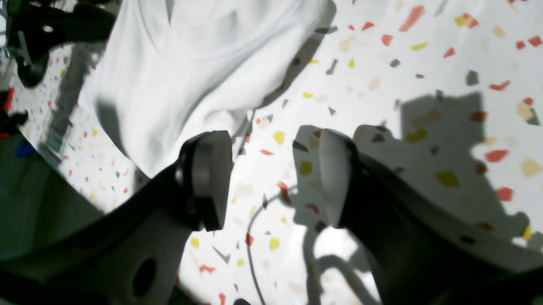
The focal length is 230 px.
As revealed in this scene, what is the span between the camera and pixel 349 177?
80 millimetres

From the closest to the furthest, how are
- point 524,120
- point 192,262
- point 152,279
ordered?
point 152,279 < point 524,120 < point 192,262

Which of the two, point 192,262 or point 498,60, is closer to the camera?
point 498,60

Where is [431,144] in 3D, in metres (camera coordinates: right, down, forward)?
(0.108, -0.006, 0.158)

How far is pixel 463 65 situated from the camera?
0.510 ft

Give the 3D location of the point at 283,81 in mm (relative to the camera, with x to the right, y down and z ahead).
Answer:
(10, -65, 211)

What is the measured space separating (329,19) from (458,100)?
119mm

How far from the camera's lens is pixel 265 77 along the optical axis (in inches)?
8.17

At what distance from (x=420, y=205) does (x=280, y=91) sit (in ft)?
0.55

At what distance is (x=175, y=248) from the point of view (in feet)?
0.25

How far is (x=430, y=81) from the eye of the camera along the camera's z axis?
16.3cm

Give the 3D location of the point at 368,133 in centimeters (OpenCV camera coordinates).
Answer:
(7.3, -1.5, 17.7)

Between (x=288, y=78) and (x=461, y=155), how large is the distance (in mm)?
142

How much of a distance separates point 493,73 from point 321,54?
4.66 inches

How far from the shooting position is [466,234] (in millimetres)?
53

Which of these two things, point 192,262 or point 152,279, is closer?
point 152,279

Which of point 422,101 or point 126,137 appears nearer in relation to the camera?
point 422,101

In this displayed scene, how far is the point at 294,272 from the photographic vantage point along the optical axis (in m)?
0.19

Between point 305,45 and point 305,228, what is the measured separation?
0.520 feet

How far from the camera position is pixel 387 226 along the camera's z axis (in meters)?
0.07

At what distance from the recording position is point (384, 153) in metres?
0.17

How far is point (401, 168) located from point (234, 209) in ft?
0.47

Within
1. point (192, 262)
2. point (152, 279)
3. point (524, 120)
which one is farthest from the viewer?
point (192, 262)
